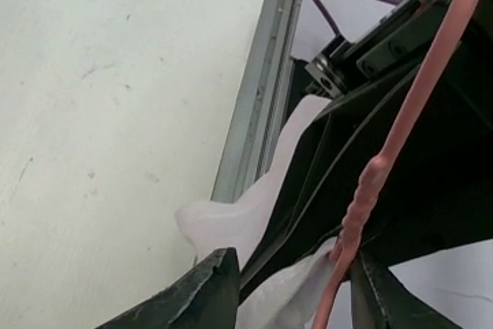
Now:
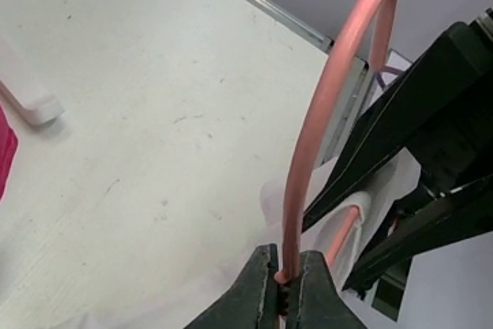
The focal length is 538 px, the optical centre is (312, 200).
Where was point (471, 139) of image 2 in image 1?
moved
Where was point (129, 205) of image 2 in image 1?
[51, 186]
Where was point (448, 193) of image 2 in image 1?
moved
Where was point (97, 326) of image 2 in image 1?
out of view
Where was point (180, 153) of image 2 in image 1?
[98, 113]
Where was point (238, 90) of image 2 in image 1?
[149, 26]
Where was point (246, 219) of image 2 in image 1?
[186, 175]
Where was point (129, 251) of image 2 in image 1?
[63, 239]
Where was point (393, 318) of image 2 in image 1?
hidden
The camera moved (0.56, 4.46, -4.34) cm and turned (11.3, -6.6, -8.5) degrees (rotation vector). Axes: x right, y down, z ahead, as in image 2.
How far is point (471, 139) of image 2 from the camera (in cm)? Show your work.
In image 1: it moved, so can't triangulate
Estimated depth ≈ 22.3 cm
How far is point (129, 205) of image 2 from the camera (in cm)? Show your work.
In image 1: (51, 186)
Lens distortion: small
With the camera's turn undone = (51, 186) rotated by (-11.3, 6.6, 8.5) degrees = (119, 258)
Disparity in y = 258 - 205 = 53 px
Pixels from centre = 258 - 200 = 58 px
Depth = (focal length · move down - pixels from centre · move ahead) / disparity = (538 · 4.46 - 58 · (-4.34)) / 53 = (2399.48 - (-251.72)) / 53 = 2651.2 / 53 = 50.0 cm
